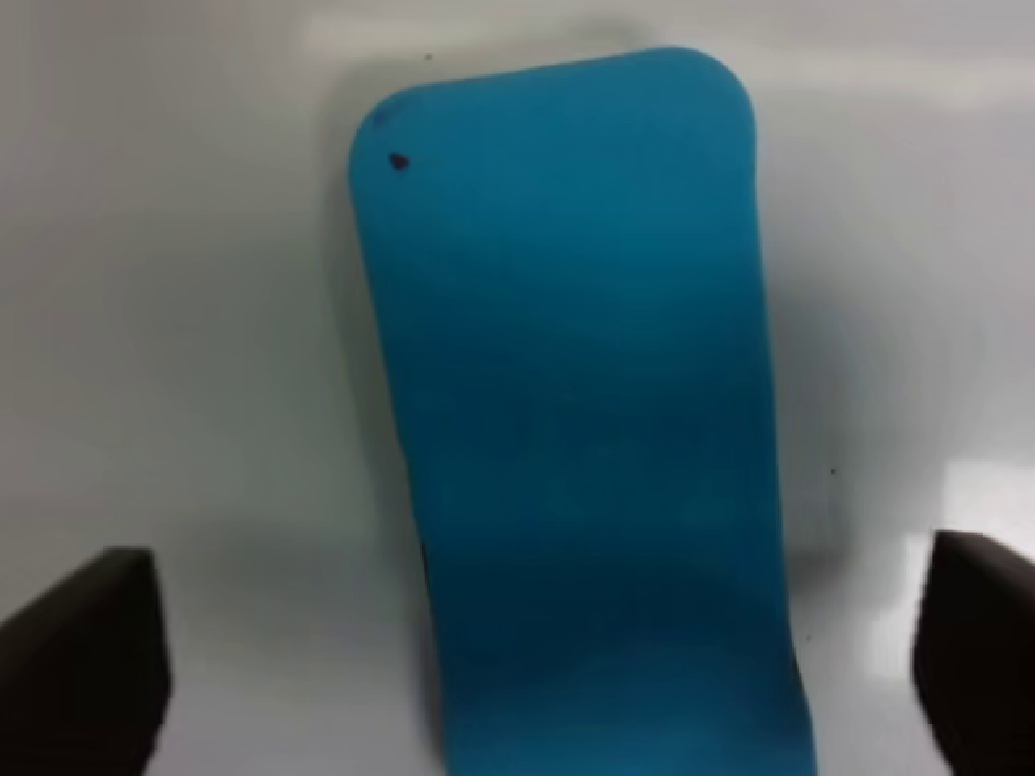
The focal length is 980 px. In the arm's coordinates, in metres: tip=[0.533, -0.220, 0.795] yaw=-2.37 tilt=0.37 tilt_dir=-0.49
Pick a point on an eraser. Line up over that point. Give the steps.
Eraser: at (566, 421)
Where the gripper would land: (550, 591)
Gap right in the picture ≈ 0.002 m
Gap up in the picture ≈ 0.025 m
Picture right, in the arm's axes = (cos(yaw), sin(yaw)) = (cos(-2.37), sin(-2.37)) = (-0.717, -0.697)
Picture up, in the arm's axes = (-sin(yaw), cos(yaw)) = (0.697, -0.717)
Move = gap right × picture right + gap up × picture up = 0.002 × (-0.717, -0.697) + 0.025 × (0.697, -0.717) = (0.016, -0.019) m
Target = tip + move = (0.533, -0.220) + (0.016, -0.019) = (0.549, -0.239) m
Distance to move = √(0.016² + (-0.019)²) = 0.025 m
Lined up before the move (within 0.02 m)? 0.025 ≥ 0.02, so no
